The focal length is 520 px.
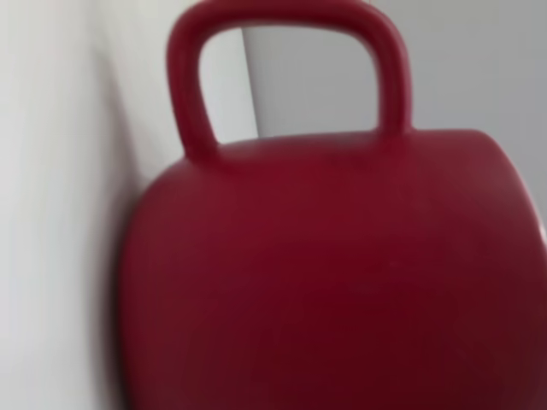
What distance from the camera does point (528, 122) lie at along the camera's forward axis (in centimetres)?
35.7

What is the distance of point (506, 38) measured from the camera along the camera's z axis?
1.118ft

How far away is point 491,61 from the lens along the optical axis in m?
0.348

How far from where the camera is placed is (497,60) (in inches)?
13.64

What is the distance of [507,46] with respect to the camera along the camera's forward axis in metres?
0.342

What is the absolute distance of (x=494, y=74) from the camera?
35.1cm

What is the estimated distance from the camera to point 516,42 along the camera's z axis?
0.340 m

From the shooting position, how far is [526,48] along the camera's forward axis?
1.117 feet
